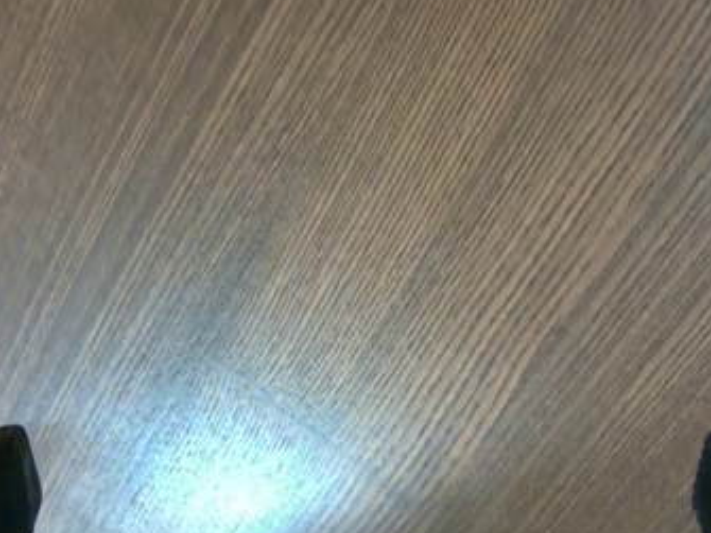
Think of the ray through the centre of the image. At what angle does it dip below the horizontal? About 72°.
